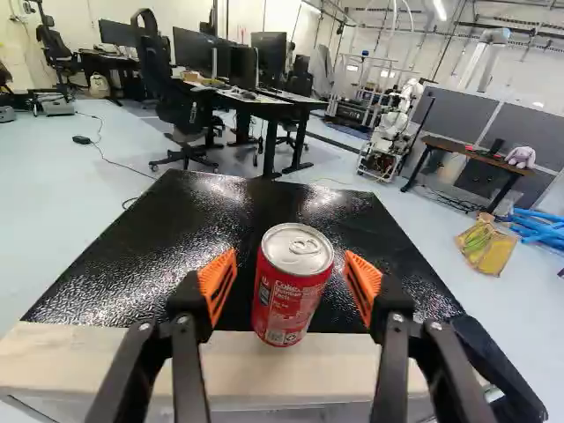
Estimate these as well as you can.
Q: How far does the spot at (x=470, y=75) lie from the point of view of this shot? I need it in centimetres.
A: ~272.4 centimetres
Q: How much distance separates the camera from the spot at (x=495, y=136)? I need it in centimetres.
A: ~252.7 centimetres
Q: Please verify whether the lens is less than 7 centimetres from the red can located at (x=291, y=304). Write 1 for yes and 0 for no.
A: 0
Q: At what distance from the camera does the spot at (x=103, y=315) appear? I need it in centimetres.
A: ~19.7 centimetres
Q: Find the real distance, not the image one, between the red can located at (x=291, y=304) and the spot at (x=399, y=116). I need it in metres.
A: ~2.815 metres
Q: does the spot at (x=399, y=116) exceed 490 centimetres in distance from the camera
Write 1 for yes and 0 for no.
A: 0
